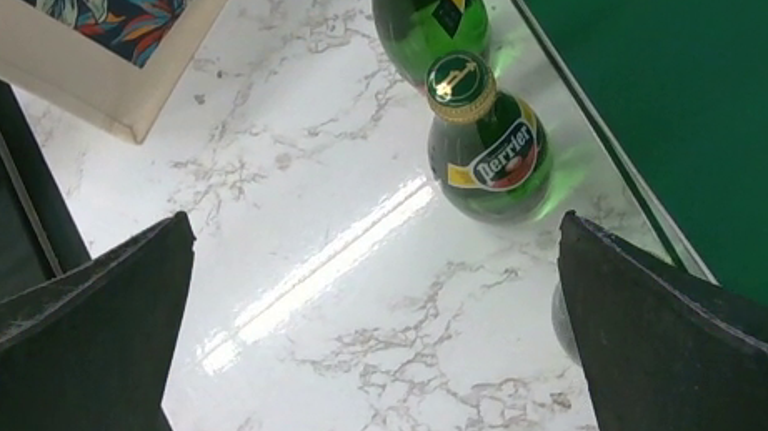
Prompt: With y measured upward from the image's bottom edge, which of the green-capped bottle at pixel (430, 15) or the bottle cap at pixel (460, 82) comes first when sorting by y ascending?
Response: The bottle cap.

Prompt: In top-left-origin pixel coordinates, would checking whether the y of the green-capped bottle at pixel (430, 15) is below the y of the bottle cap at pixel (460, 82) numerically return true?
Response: Yes.

